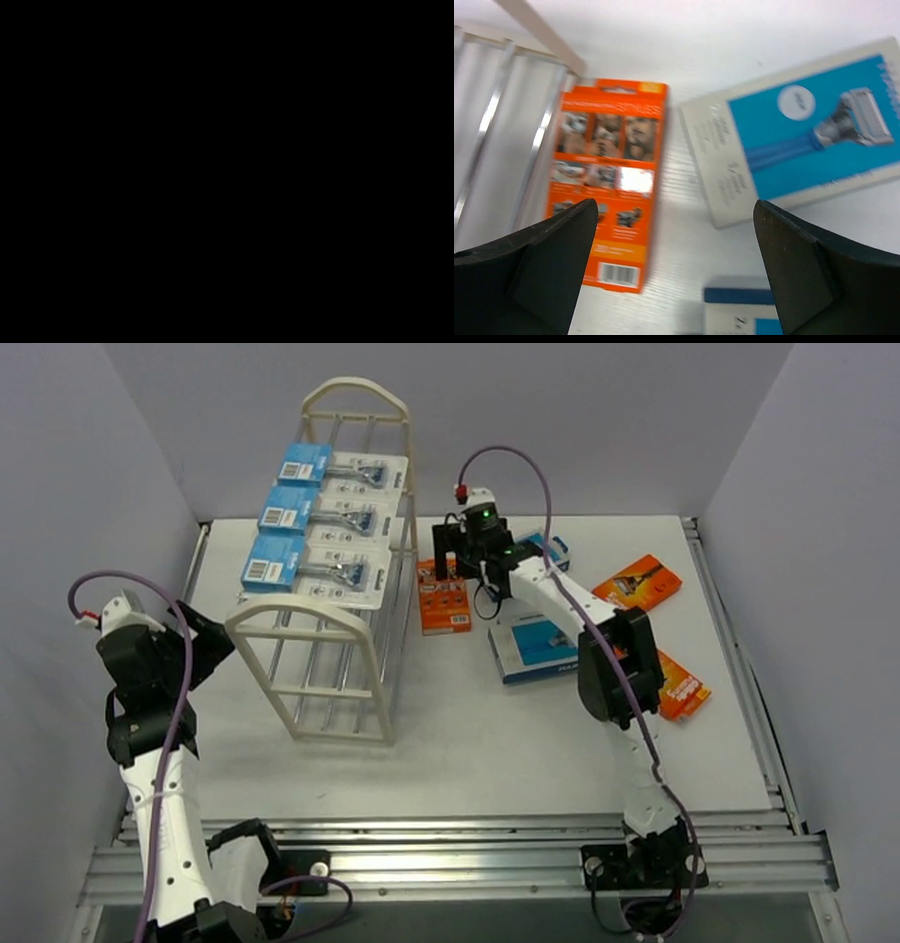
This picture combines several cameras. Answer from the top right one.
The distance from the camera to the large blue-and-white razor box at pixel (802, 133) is 0.223m.
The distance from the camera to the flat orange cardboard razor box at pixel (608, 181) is 0.247m.
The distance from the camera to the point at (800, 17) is 0.263m.
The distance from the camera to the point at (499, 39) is 0.267m.
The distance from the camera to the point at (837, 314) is 0.070m.
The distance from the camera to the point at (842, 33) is 0.258m.
